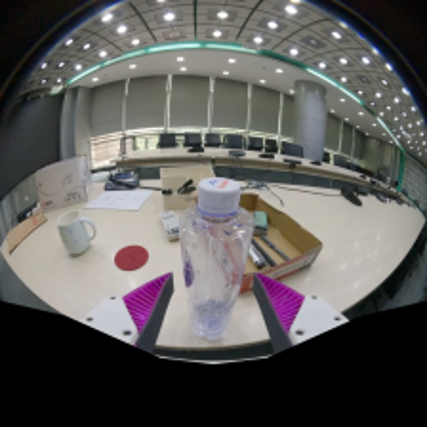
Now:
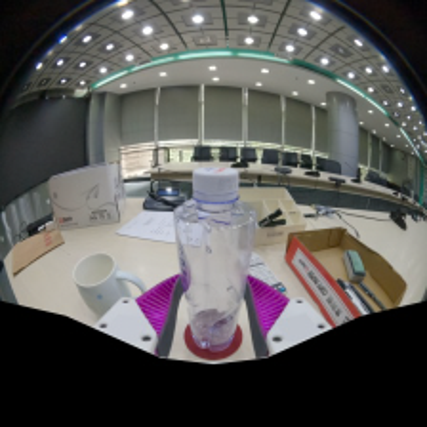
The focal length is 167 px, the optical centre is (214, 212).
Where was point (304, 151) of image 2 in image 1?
[268, 136]
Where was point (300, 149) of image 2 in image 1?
[264, 134]
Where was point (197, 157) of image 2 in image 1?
[162, 144]
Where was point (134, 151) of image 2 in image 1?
[103, 141]
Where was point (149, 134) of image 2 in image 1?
[117, 124]
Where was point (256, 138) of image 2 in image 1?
[221, 124]
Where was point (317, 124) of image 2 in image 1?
[284, 111]
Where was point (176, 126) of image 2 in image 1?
[143, 115]
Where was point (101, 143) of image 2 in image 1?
[73, 137]
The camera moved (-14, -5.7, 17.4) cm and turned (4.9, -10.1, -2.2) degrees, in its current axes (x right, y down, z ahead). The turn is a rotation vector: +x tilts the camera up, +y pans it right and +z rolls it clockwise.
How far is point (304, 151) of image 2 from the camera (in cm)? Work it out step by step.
In image 1: (268, 136)
Lens distortion: too large to triangulate
Depth ≈ 509.9 cm
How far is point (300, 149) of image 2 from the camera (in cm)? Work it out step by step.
In image 1: (264, 134)
Lens distortion: too large to triangulate
Depth ≈ 506.3 cm
